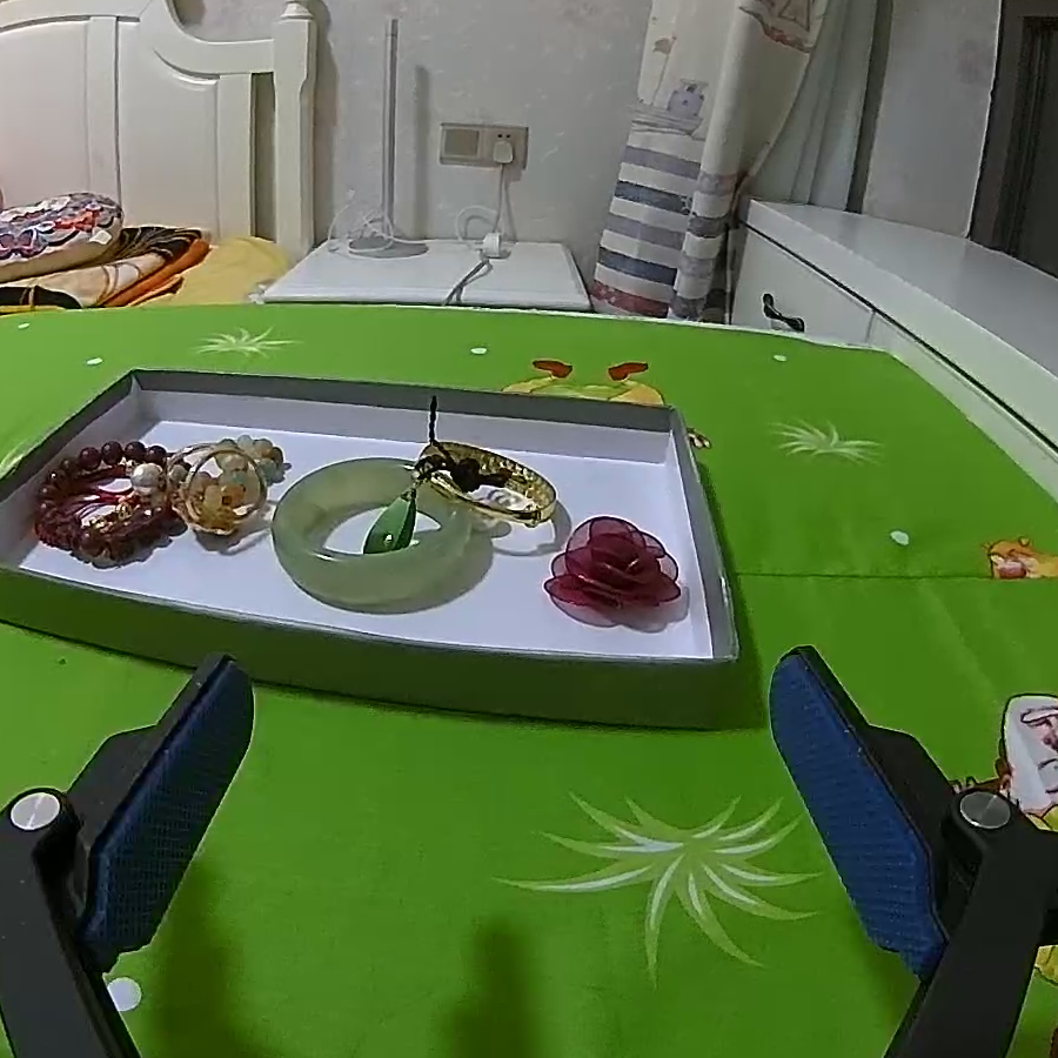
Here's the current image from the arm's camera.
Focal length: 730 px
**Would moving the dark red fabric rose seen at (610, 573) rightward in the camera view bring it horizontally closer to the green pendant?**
no

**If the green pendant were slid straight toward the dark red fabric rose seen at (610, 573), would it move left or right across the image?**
right

